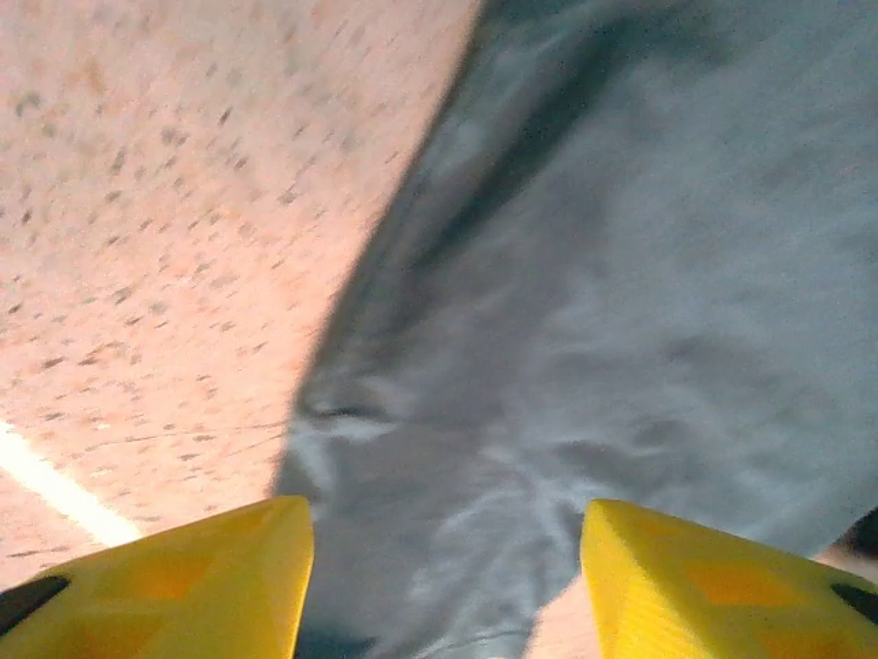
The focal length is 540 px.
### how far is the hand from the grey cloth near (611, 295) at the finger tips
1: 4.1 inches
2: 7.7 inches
2

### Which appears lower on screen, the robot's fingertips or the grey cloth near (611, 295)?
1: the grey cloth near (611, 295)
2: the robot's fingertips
2

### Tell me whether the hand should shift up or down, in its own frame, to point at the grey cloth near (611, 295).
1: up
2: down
2

